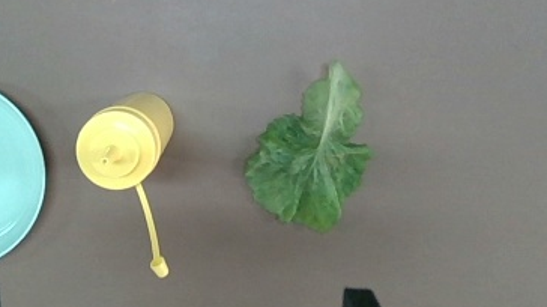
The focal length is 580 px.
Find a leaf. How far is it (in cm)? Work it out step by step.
Location: (304, 170)
Edges: (267, 209), (362, 113)
Apparent size = sqrt((362 - 267)^2 + (209 - 113)^2) = 135 px
Actual size ≈ 13.9 cm
Distance = focal length * actual size / apparent size = 580 * 13.9 / 135 = 59.7 cm
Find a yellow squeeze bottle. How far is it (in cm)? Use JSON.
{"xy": [123, 140], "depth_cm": 43.9}
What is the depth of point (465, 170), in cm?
60.4
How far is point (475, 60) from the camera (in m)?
0.597
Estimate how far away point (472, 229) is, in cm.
60.7
